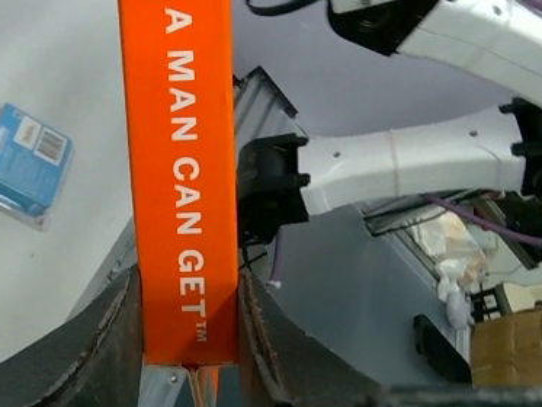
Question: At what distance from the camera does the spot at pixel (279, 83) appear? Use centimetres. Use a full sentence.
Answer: The distance between the lens and the spot at pixel (279, 83) is 86.1 centimetres.

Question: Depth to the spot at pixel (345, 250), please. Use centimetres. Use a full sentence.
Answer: Relative to the camera, the spot at pixel (345, 250) sits at a depth of 84.4 centimetres.

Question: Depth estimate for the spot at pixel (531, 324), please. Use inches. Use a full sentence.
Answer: The camera is separated from the spot at pixel (531, 324) by 52.1 inches.

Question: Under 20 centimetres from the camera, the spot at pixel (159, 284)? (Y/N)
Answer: Y

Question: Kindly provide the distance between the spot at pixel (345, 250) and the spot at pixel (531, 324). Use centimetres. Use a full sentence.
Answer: Measured point to point, the spot at pixel (345, 250) and the spot at pixel (531, 324) are 70.1 centimetres apart.

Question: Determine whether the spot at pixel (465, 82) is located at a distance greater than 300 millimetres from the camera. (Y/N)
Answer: Y

